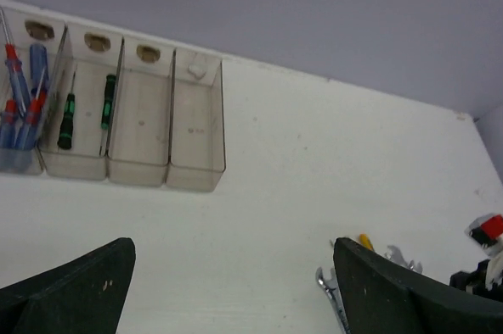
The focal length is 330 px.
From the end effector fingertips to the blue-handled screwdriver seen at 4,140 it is 16.4 in.
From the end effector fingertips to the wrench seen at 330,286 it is 15.2 in.
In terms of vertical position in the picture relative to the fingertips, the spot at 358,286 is further down.
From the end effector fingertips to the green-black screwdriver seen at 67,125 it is 16.3 in.
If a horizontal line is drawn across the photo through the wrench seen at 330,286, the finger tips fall above it.
